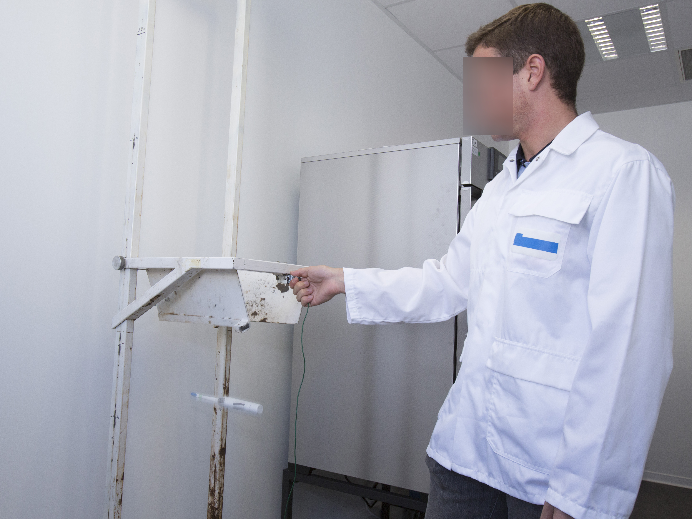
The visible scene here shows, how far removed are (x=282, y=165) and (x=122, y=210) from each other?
763mm

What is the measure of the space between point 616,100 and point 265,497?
3.54m

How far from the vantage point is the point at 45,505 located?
127cm

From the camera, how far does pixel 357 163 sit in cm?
190

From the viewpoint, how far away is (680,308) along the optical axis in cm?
352

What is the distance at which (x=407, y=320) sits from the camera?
122 cm

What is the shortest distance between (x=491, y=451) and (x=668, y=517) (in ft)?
8.90

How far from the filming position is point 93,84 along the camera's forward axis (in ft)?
4.52

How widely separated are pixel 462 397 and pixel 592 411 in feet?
0.87

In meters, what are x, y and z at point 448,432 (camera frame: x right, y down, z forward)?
(0.19, 0.33, 0.96)

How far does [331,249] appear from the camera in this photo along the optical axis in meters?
1.94

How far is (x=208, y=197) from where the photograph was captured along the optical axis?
1743mm

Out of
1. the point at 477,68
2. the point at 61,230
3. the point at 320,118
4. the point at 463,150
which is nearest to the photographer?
the point at 477,68

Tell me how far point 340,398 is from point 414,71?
2.07 metres

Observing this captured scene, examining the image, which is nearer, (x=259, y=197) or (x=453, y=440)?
(x=453, y=440)

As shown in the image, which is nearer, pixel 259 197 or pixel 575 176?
pixel 575 176

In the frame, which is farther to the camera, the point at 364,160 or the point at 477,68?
the point at 364,160

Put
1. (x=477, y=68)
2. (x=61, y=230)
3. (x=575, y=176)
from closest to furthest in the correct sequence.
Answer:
1. (x=575, y=176)
2. (x=477, y=68)
3. (x=61, y=230)

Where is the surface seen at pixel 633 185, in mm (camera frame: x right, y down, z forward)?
(429, -111, 771)

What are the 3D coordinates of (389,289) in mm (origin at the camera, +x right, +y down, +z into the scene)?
(100, 71, 1186)

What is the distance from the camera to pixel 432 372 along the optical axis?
1.71 metres

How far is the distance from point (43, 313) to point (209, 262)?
1.68ft

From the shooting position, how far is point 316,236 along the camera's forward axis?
6.53 ft
